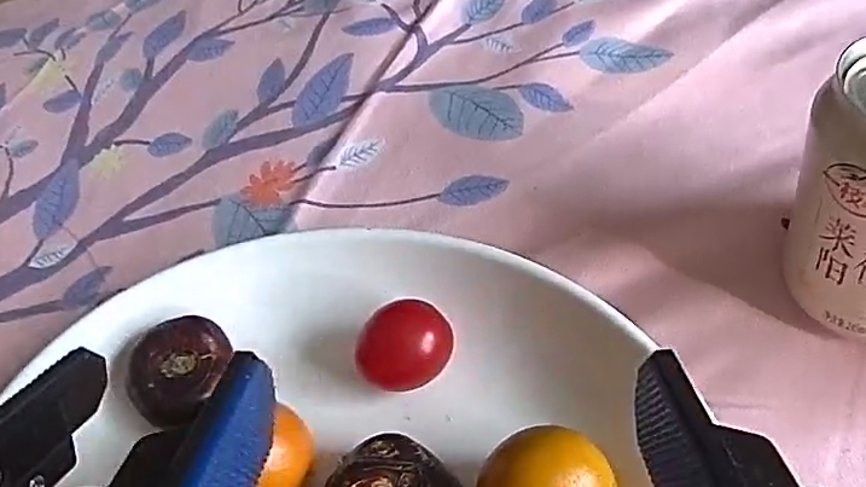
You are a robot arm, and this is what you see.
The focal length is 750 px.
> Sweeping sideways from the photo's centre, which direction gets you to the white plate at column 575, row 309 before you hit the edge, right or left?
Right
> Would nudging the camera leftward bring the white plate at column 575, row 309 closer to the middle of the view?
No
